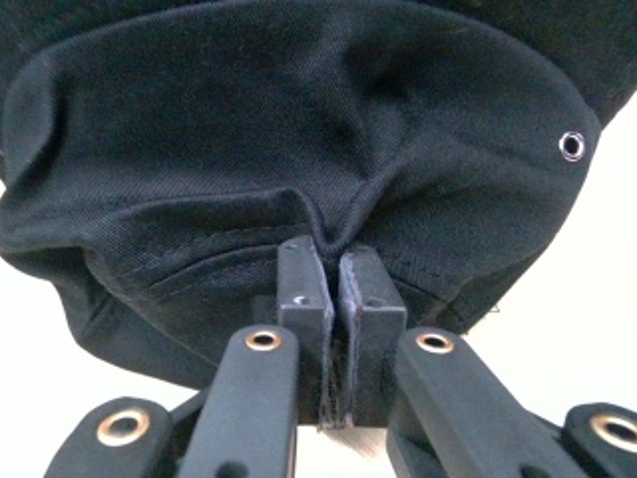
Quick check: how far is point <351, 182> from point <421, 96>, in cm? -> I get 2.5 centimetres.
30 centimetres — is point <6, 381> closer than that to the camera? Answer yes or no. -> yes
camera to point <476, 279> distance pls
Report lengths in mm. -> The camera is 117 millimetres from point <476, 279>.
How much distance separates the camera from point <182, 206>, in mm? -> Looks like 93 millimetres.
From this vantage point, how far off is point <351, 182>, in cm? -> Maybe 10.0 centimetres.
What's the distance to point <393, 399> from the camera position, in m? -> Around 0.074 metres.
